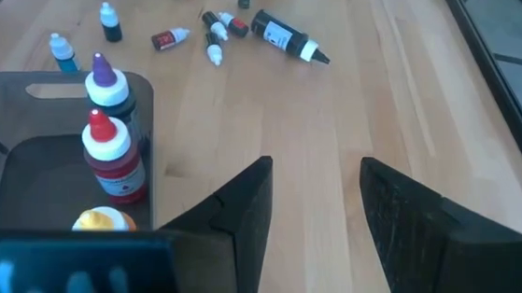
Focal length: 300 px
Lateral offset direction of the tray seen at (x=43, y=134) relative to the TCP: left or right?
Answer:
Left, as far as I can tell.
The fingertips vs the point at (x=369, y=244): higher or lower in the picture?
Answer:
The fingertips are higher in the picture.
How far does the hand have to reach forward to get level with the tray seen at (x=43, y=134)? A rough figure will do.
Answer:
Approx. 0.17 metres.
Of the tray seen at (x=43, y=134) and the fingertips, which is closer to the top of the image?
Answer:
The tray seen at (x=43, y=134) is nearer the top of the image than the fingertips.
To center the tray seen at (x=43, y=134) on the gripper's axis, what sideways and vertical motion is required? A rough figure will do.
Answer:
The gripper should go 0.24 metres left and 0.05 metres down.
